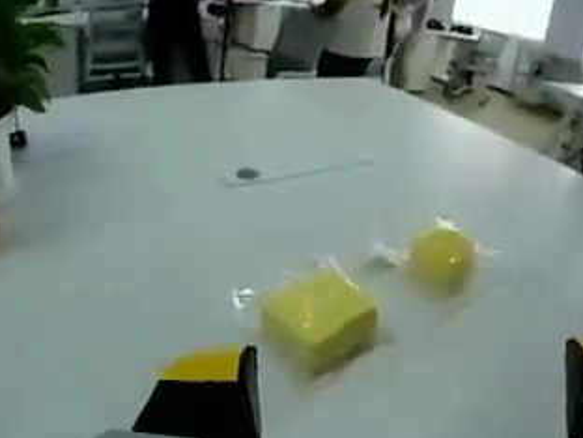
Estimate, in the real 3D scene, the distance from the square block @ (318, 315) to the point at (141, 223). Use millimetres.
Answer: Roughly 295 millimetres in a straight line.
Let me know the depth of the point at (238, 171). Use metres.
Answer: 0.67 metres.
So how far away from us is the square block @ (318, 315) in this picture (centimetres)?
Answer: I'd estimate 35 centimetres.
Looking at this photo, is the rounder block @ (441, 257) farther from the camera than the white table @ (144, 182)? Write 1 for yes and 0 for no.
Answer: 0
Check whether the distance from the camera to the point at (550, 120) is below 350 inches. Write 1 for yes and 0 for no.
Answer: 1
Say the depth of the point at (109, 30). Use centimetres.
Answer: The depth is 266 centimetres.
